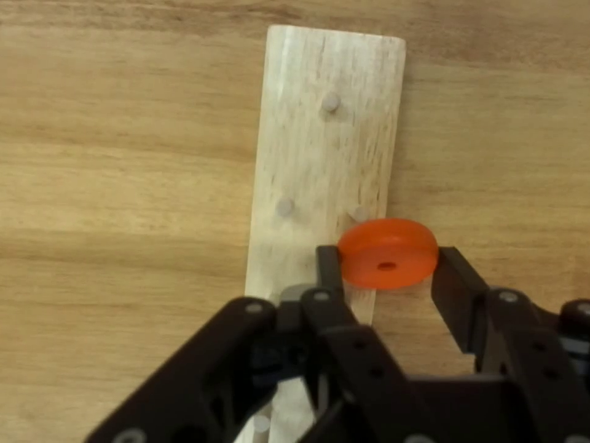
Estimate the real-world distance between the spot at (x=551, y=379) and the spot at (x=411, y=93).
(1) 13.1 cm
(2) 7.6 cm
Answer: 1
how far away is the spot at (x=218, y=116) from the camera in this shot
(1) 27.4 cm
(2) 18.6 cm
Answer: 2
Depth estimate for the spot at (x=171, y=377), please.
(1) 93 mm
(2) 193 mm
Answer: 1
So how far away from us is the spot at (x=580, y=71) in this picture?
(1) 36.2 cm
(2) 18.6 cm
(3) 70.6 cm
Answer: 2
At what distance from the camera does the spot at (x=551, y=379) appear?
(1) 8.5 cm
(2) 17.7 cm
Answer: 1
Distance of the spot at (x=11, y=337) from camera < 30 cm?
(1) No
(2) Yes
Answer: 2
